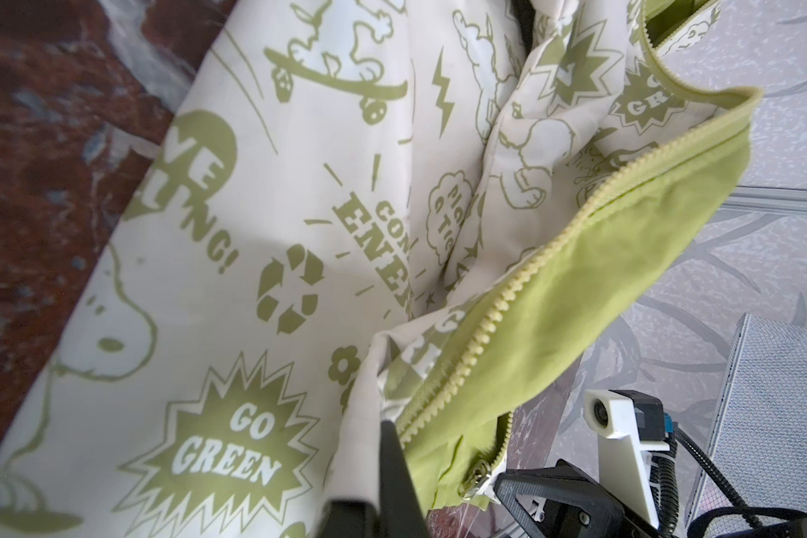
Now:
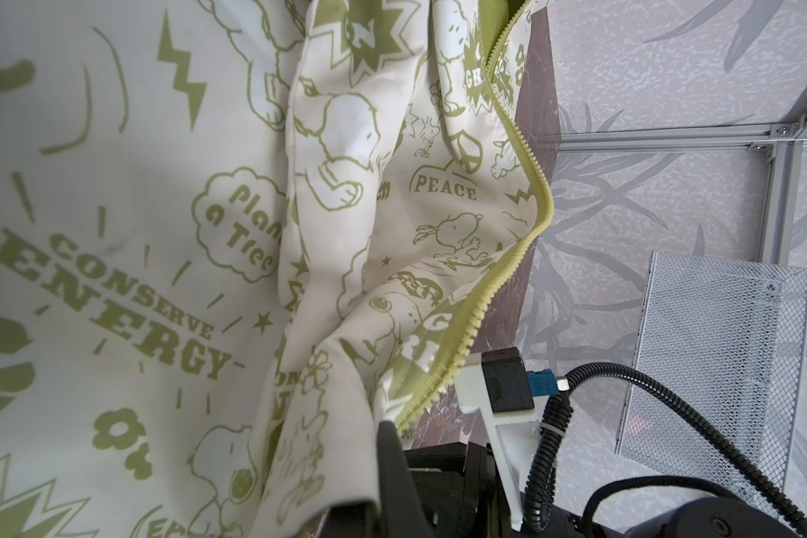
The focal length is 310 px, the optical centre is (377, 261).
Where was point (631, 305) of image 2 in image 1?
[710, 369]
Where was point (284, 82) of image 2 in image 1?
[497, 107]
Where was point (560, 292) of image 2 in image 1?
[626, 343]
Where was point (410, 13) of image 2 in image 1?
[614, 61]
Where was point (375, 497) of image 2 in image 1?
on the gripper
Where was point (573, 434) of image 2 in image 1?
hidden
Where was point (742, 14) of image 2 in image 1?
out of view
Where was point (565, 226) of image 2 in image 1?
hidden
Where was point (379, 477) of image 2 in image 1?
on the gripper
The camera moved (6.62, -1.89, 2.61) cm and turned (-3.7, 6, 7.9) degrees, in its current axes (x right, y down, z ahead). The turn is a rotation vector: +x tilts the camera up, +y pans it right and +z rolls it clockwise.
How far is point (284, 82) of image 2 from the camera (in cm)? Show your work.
Match in image 1: (497, 107)
Lens distortion: small, but non-square pixels can throw off triangulation
Estimated depth ~ 11.9 cm
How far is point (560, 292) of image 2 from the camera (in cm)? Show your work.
Match in image 1: (626, 343)
Lens distortion: small
Without the rotation = (626, 343) rotated by (3.7, -6, -7.9) degrees = (581, 287)
Parallax in x = 581 - 560 = 21 px
Pixels from centre = 581 - 377 = 204 px
Depth = (focal length * move right - pixels from centre * move ahead) / parallax = (310 * 6.62 - 204 * 2.61) / 21 = (2052.2 - 532.44) / 21 = 1519.76 / 21 = 72.4 cm
